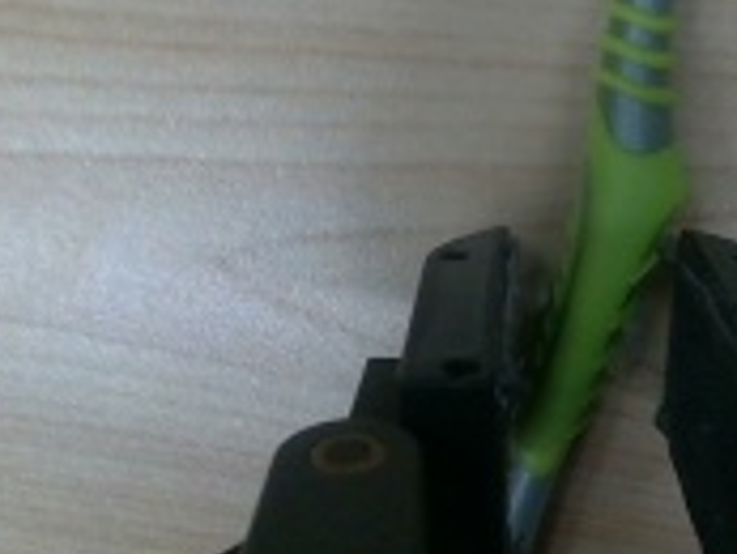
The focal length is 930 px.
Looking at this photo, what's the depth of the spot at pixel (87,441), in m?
0.125 m
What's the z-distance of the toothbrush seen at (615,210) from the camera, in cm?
8.0 cm
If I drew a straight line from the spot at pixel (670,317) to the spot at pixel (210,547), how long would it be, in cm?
7.0 cm
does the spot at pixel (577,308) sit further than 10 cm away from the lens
No
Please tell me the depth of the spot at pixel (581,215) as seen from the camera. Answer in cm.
8.3 cm
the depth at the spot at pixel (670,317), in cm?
8.7 cm
